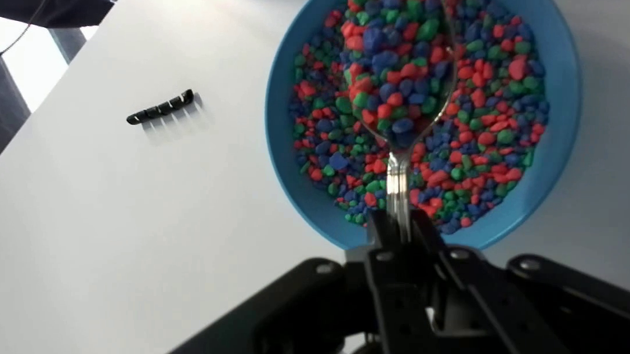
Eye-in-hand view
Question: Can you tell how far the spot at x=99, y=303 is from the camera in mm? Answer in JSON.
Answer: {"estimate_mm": 464}

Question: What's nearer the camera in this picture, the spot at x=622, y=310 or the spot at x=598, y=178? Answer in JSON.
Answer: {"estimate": "spot at x=622, y=310"}

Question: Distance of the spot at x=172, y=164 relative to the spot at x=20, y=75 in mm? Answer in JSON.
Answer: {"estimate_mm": 2509}

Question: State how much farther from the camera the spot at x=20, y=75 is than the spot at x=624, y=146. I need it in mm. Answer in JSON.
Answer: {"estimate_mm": 2122}

